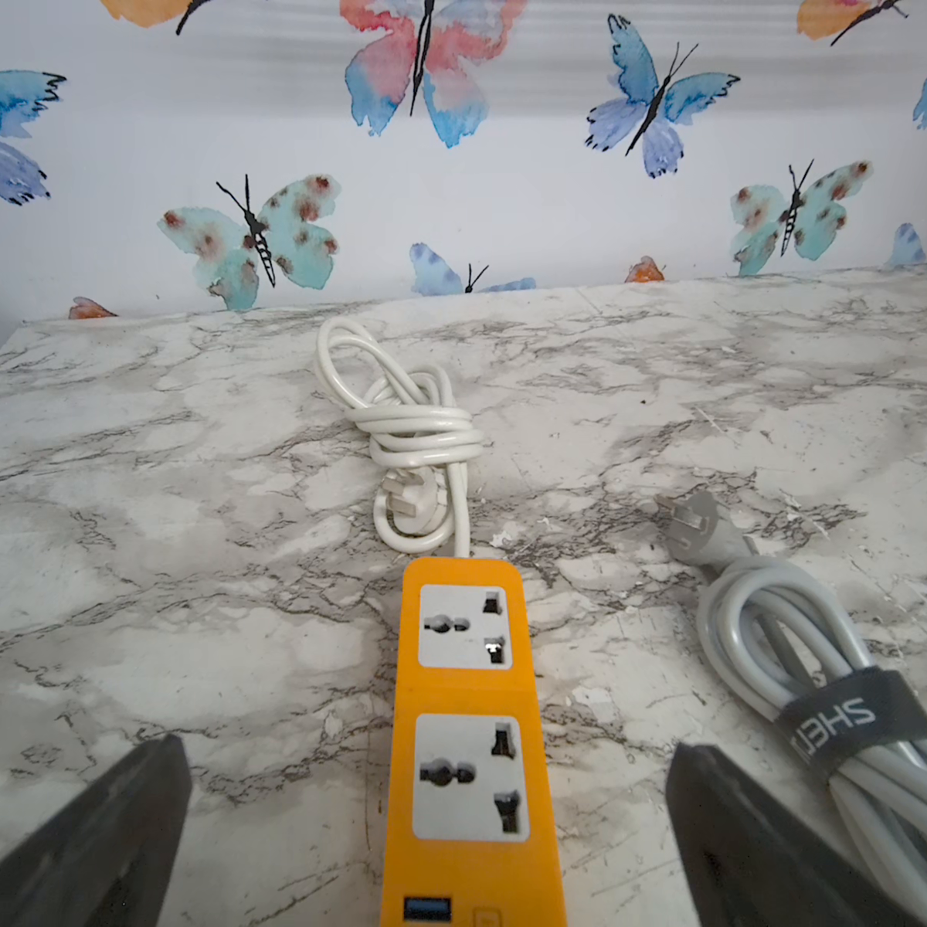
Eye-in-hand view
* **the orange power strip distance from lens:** 150mm.
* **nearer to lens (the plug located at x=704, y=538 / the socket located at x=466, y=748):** The socket.
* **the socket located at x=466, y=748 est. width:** 34mm.
